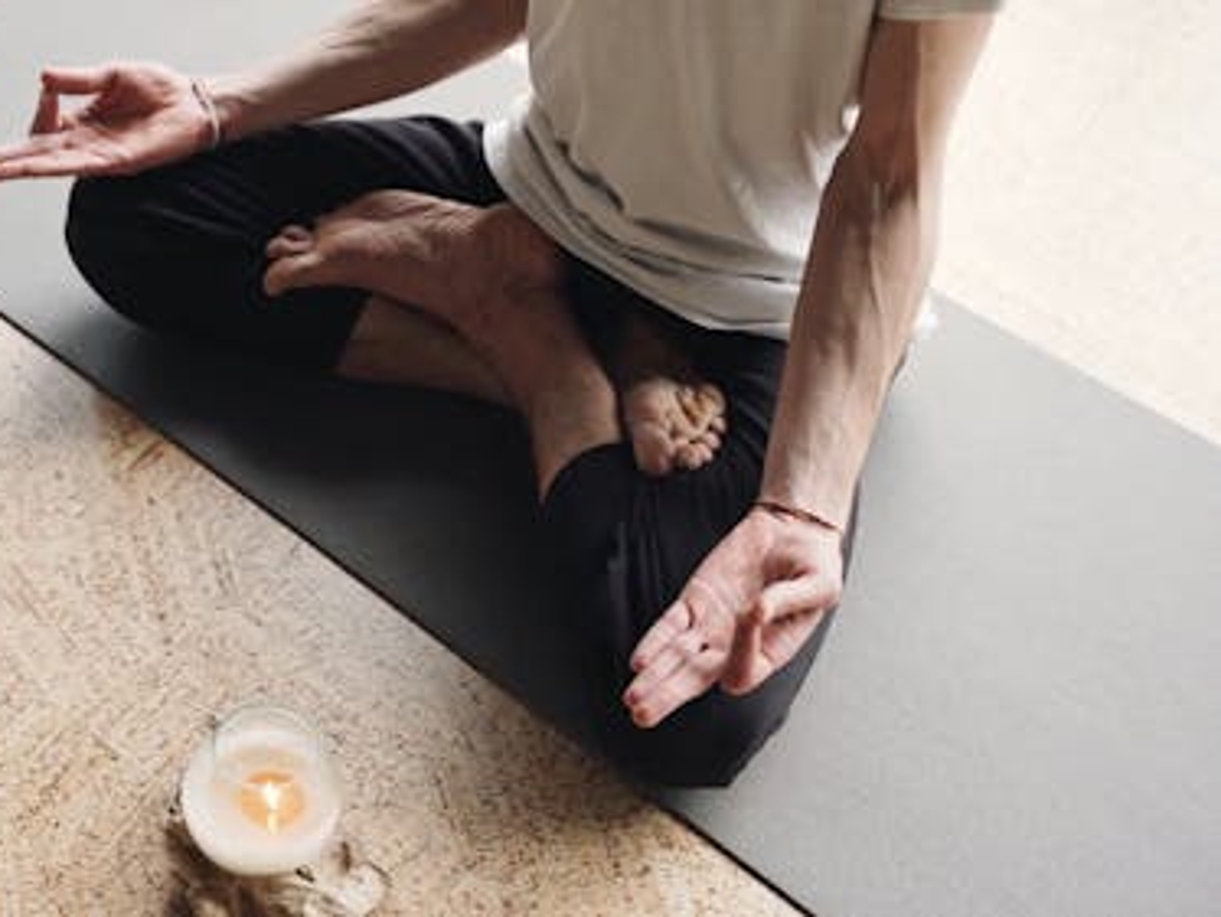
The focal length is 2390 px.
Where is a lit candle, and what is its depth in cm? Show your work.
Pixel: (262, 794)
Edges: (259, 872), (262, 706)
Apparent span = sqrt((262 - 259)**2 + (872 - 706)**2) = 166 px
True span ~ 9.0 cm
Depth = focal length * true span / apparent span = 2390 * 9.0 / 166 = 129.6 cm
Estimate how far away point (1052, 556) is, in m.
1.525
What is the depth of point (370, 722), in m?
1.421
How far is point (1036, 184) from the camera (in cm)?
184.1
